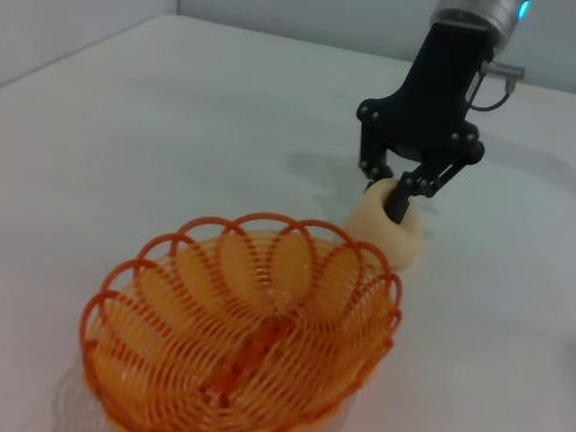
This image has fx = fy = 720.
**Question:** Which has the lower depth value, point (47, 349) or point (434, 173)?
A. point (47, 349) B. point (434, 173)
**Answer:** A

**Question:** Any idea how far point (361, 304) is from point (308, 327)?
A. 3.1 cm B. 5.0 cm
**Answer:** A

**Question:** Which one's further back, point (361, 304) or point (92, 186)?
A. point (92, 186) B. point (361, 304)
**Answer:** A

